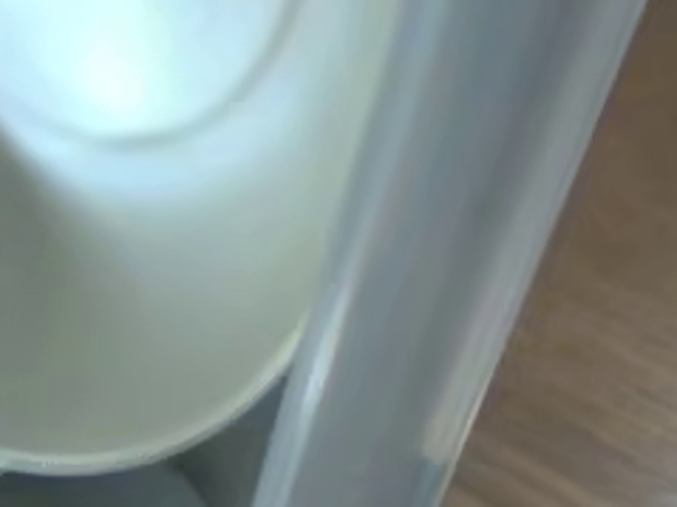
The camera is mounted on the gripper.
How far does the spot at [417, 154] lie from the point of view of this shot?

Maybe 18.4cm.

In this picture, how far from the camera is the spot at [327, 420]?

Maybe 22.3cm.

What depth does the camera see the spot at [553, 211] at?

Maybe 18.7cm.

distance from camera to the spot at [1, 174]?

The camera is 21.5cm from the spot at [1, 174].

